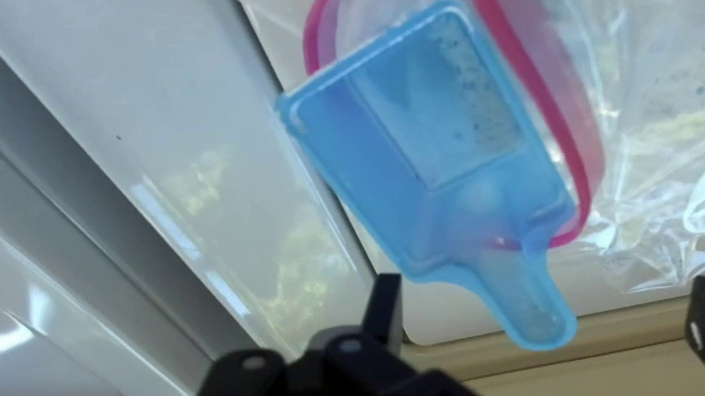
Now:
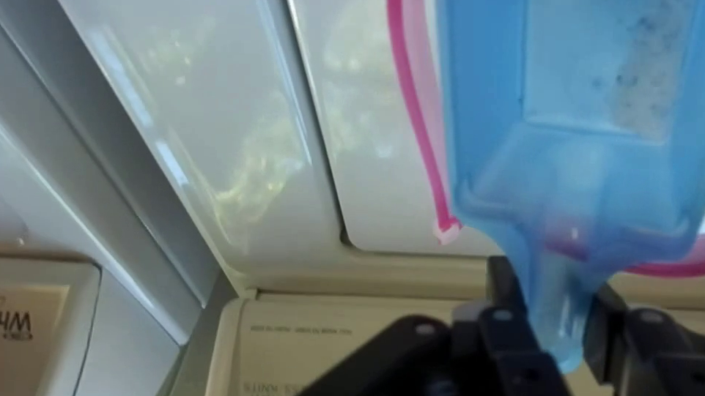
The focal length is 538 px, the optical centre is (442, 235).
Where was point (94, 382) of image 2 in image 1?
out of view
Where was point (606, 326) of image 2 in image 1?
on the gripper
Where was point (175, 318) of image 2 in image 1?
out of view
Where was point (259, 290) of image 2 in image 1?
hidden
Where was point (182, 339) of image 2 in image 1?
out of view
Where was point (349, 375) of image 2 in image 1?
on the gripper
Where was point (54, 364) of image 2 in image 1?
out of view
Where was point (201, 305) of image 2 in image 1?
out of view
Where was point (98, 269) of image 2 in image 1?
out of view
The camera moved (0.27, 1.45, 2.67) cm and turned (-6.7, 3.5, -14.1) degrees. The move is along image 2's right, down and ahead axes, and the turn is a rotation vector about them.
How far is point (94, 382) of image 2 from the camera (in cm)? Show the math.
In image 1: out of view, so can't triangulate
Depth by eye: about 36.3 cm
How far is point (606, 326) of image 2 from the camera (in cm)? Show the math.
In image 1: it moves with the camera, so can't triangulate
Depth by eye: about 13.3 cm
